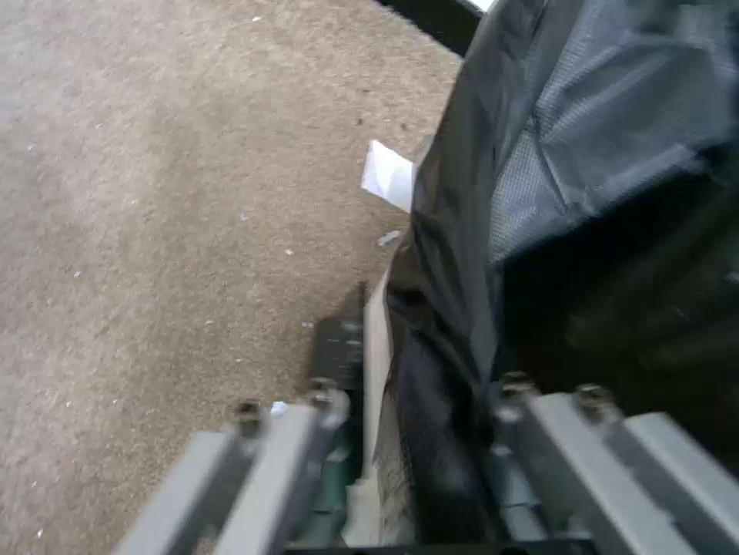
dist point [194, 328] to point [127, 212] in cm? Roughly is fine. 10
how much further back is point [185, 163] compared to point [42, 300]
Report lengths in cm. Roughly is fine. 7
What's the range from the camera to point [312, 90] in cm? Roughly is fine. 41
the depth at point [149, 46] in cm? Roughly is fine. 36
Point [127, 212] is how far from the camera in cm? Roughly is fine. 32
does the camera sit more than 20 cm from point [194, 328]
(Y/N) Y
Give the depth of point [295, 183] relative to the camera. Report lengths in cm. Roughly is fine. 38
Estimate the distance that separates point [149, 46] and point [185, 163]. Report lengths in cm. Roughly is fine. 10
